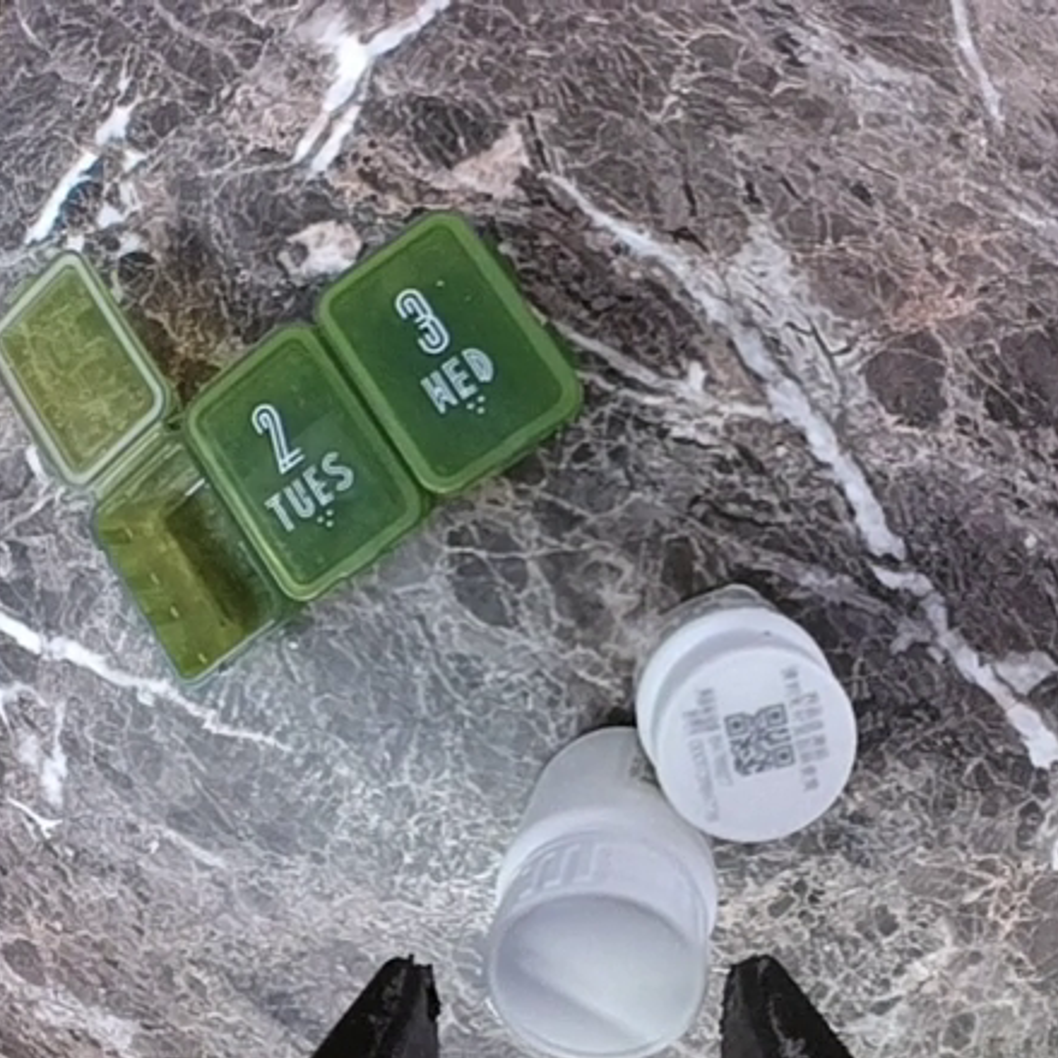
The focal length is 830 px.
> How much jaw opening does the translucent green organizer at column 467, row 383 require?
It measures about 2.8 centimeters.
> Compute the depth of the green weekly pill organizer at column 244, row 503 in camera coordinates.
About 12.6 centimeters.
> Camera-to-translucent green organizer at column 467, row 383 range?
Approximately 12.0 centimeters.
